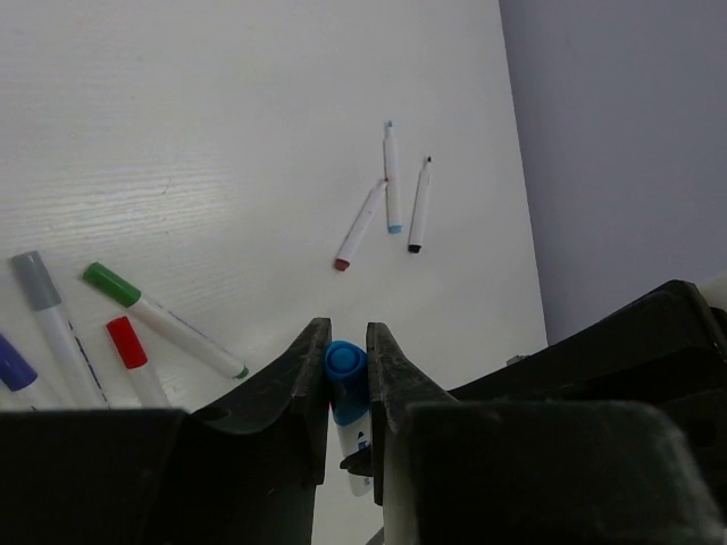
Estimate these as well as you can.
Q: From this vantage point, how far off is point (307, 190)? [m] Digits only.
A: 0.369
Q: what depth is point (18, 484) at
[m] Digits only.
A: 0.031
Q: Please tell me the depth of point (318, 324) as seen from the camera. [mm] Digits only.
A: 136
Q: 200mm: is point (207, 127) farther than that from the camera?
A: yes
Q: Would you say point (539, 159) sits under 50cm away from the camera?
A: no
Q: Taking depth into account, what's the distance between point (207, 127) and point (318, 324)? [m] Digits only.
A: 0.227
